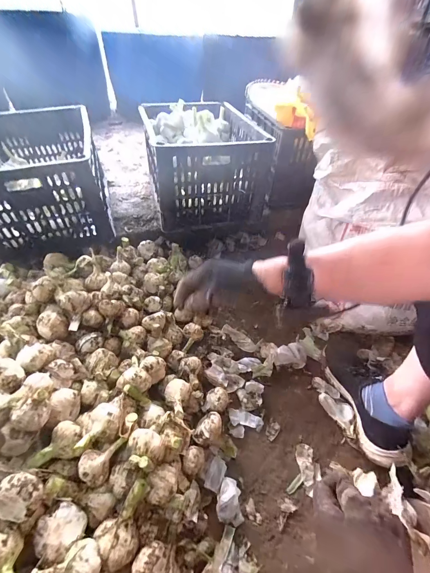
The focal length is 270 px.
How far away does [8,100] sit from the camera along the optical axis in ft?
4.765

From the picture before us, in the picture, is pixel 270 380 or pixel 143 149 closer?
pixel 270 380

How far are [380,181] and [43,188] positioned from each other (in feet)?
2.355

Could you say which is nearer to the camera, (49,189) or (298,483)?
(298,483)

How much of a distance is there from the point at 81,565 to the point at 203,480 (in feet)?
0.652

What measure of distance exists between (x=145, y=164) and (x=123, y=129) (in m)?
0.465

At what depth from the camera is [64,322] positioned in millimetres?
508

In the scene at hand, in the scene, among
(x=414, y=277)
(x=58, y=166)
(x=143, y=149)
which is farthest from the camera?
(x=143, y=149)

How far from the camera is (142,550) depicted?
1.136 feet

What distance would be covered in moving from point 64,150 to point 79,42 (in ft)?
2.893

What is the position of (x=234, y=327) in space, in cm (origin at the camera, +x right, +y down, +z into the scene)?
(4.6, 9.9, 66.6)

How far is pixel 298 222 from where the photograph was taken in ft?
3.035

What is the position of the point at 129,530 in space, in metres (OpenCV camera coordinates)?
(-0.111, 0.316, 0.353)

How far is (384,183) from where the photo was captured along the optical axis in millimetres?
559

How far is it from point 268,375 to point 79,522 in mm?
395

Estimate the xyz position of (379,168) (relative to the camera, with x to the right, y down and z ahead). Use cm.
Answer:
(33.6, -23.9, 55.5)

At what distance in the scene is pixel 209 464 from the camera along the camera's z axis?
477mm

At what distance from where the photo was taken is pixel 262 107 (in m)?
0.956

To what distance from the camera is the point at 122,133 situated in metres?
1.350

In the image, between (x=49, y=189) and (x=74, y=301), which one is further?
(x=49, y=189)

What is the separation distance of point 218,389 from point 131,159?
1.012m

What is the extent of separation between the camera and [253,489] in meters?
0.460

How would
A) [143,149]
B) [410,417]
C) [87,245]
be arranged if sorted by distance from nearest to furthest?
[410,417]
[87,245]
[143,149]
